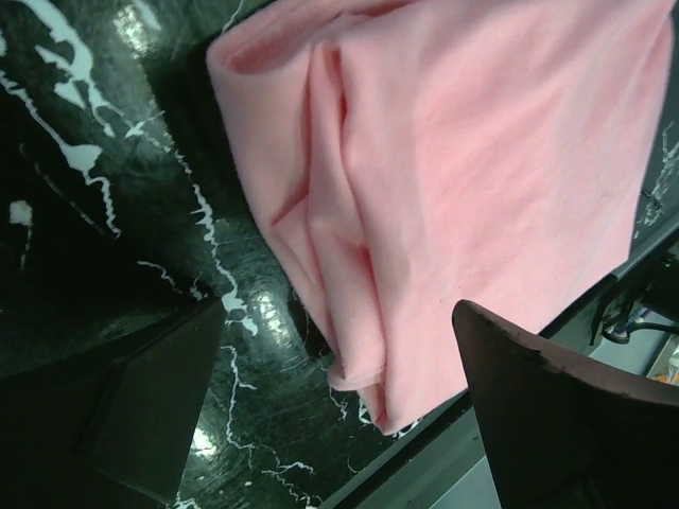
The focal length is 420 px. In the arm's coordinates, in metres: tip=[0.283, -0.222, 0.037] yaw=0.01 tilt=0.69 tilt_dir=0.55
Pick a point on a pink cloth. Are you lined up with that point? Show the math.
Pink cloth: at (437, 153)
Where the gripper would land if lowered straight down: (313, 291)
Gap right in the picture ≈ 0.044 m
Gap up in the picture ≈ 0.051 m
Picture right, in the arm's axes = (cos(yaw), sin(yaw)) = (cos(0.01), sin(0.01)) = (1.000, 0.010)
Picture up, in the arm's axes = (-sin(yaw), cos(yaw)) = (-0.010, 1.000)
Move = gap right × picture right + gap up × picture up = 0.044 × (1.000, 0.010) + 0.051 × (-0.010, 1.000) = (0.043, 0.051) m
New position = tip + move = (0.283, -0.222) + (0.043, 0.051) = (0.326, -0.171) m
Length of the move = √(0.043² + 0.051²) = 0.067 m
Lined up (within 0.02 m)? 0.067 ≥ 0.02, so no
